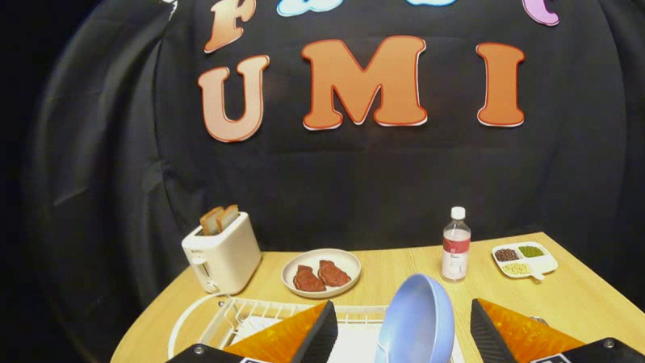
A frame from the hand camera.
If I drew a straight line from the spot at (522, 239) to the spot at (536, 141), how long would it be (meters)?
My estimate is 0.330 m.

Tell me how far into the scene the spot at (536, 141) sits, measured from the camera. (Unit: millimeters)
That's 560 mm.

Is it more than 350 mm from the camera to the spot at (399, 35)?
Yes.

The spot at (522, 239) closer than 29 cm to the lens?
No.

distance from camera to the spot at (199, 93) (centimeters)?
About 77.5 cm from the camera.

